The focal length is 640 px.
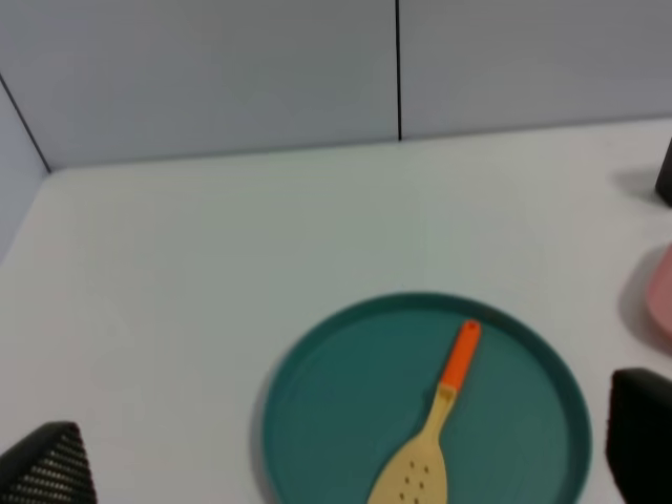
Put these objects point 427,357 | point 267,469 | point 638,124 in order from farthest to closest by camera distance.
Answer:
1. point 638,124
2. point 427,357
3. point 267,469

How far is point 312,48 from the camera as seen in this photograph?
66.3 cm

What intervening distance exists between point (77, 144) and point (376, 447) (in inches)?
19.30

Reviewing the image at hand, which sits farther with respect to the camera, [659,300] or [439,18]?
[439,18]

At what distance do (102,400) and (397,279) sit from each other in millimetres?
273

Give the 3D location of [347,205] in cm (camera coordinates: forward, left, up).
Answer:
(69.1, -1.3, 4.7)

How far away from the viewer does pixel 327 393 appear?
1.630 ft

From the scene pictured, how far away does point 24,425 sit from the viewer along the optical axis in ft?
1.638

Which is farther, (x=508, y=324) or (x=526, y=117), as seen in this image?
(x=526, y=117)

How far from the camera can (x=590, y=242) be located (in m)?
0.621

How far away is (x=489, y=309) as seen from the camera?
52.8 cm

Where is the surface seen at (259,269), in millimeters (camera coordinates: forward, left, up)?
(620, 73, -20)

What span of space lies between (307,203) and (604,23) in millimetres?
358

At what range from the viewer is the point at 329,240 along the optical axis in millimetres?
647

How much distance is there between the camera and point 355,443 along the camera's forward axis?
18.23 inches

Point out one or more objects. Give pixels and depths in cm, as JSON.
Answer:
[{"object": "plate", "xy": [314, 400], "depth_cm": 49.3}]

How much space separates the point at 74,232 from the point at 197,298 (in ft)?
0.610

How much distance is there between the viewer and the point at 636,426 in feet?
0.343
